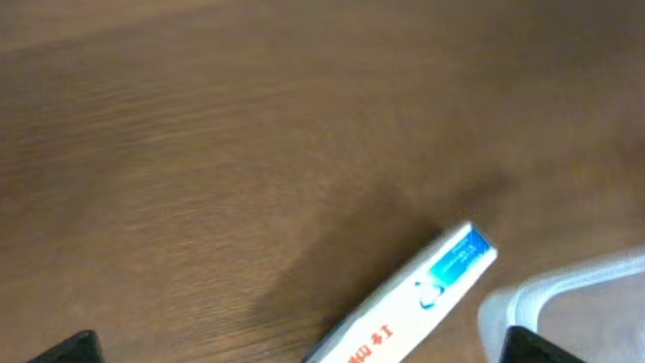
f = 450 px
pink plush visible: No
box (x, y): (400, 317)
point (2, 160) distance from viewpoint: 32.1 centimeters
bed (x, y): Not in frame
